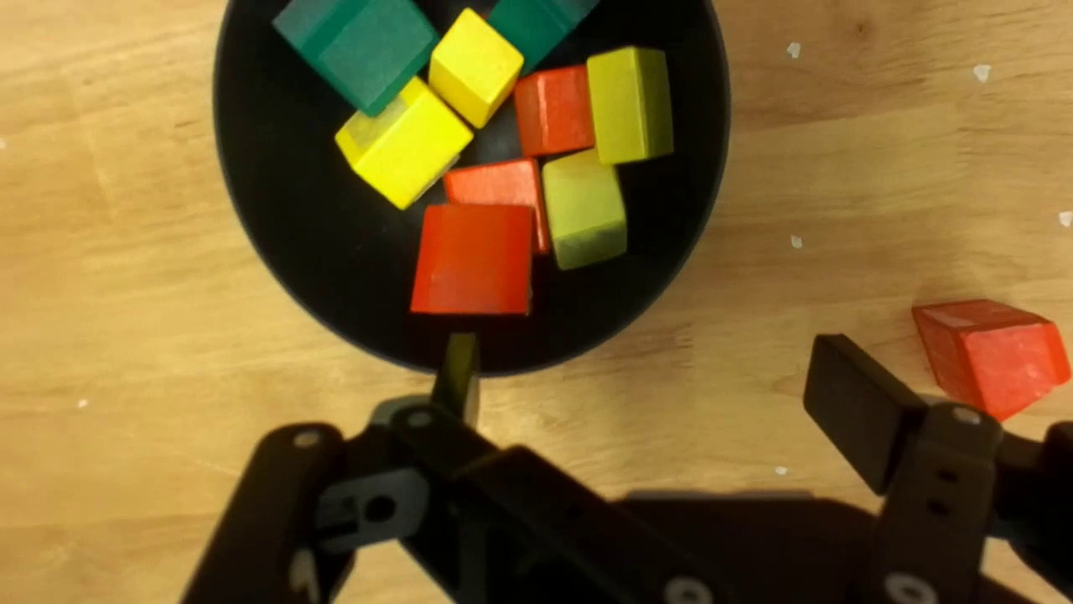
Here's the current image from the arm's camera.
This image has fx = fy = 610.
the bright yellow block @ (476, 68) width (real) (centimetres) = 3.0
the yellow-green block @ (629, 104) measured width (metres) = 0.029
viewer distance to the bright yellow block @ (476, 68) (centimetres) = 22.2
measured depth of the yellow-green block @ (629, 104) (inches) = 8.3
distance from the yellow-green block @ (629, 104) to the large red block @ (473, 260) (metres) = 0.076
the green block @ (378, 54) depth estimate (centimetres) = 21.7
